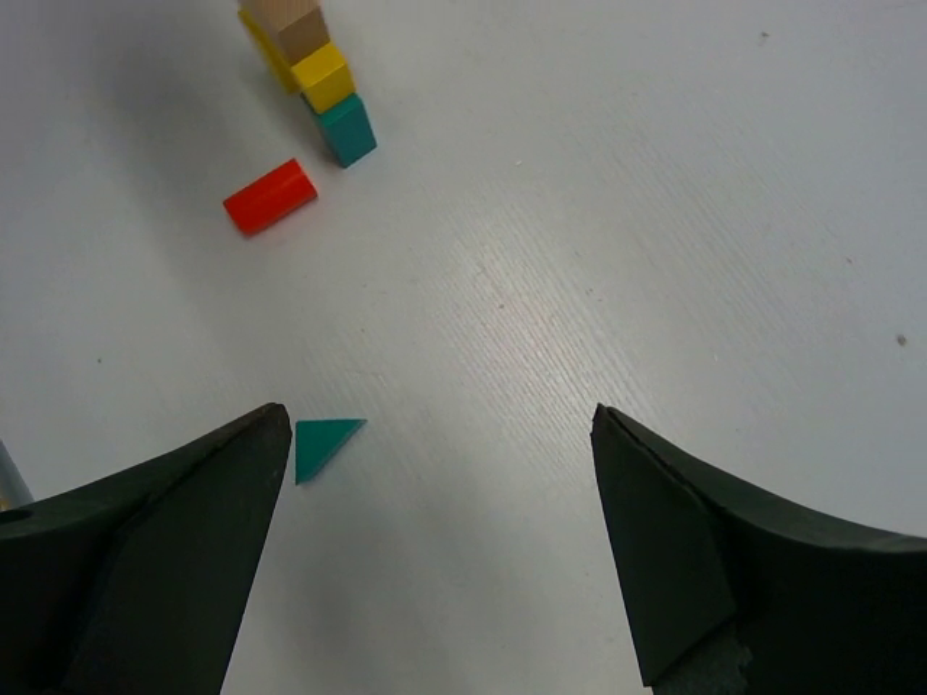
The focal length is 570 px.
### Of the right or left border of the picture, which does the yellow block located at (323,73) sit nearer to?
left

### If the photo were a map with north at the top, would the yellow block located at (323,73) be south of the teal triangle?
no

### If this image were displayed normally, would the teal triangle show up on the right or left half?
left

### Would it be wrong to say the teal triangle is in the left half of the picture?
no

